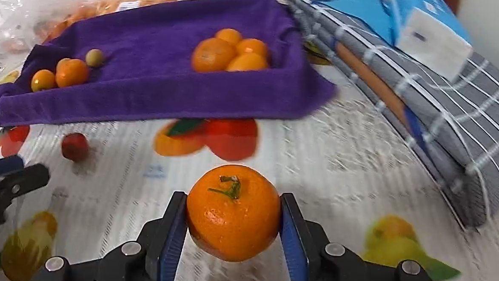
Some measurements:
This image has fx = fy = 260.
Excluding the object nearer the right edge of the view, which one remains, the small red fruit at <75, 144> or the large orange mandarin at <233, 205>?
the small red fruit
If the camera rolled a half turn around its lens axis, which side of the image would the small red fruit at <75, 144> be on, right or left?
right
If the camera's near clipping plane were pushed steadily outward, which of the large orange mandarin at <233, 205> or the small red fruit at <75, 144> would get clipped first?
the large orange mandarin
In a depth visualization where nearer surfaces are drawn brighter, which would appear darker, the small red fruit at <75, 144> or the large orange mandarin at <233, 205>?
the small red fruit
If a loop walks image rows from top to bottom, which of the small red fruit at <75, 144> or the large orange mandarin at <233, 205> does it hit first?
the small red fruit
